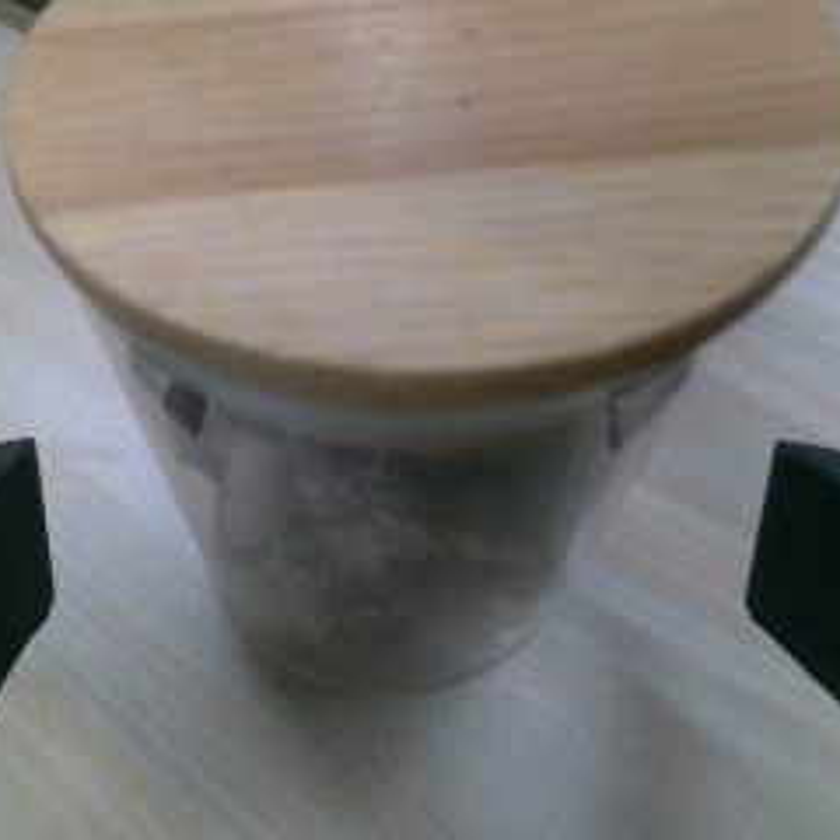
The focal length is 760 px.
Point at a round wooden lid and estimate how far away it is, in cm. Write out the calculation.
Pixel: (418, 204)
Edge pixels: (22, 204), (834, 204)
Size in the image = 834 − 22 = 812 px
Actual size ≈ 5.6 cm
Distance from the camera = focal length × actual size / size in the image = 760 × 5.6 / 812 = 5.2 cm
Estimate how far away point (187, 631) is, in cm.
12.6
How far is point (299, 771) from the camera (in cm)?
11.4
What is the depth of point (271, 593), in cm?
10.1
